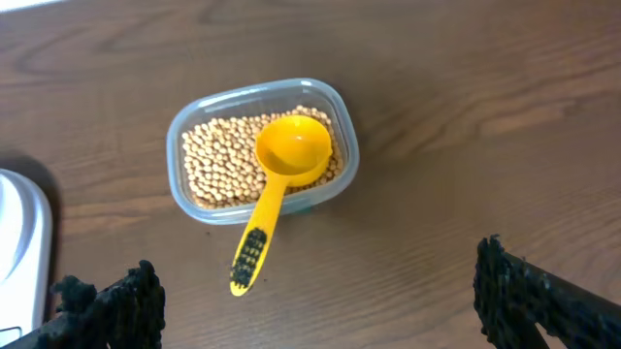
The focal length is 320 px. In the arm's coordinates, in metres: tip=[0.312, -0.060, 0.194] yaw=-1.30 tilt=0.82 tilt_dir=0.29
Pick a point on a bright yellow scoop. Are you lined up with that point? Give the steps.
Bright yellow scoop: at (277, 179)
Going straight down, the gripper lands at: (311, 298)
Gap right in the image ~ -0.028 m
Gap up in the image ~ 0.088 m
Image right, in the arm's axes = (cos(yaw), sin(yaw)) = (cos(-1.30), sin(-1.30)) = (0.267, -0.964)
Image up, in the arm's axes = (-sin(yaw), cos(yaw)) = (0.964, 0.267)
Move = gap right * image right + gap up * image up = -0.028 * (0.267, -0.964) + 0.088 * (0.964, 0.267) = (0.077, 0.050) m
Target = tip + move = (0.312, -0.060) + (0.077, 0.050) = (0.389, -0.010) m
Distance to move = sqrt(0.077**2 + 0.050**2) = 0.092 m
Lined up (within 0.02 m)? 0.092 >= 0.02, so no
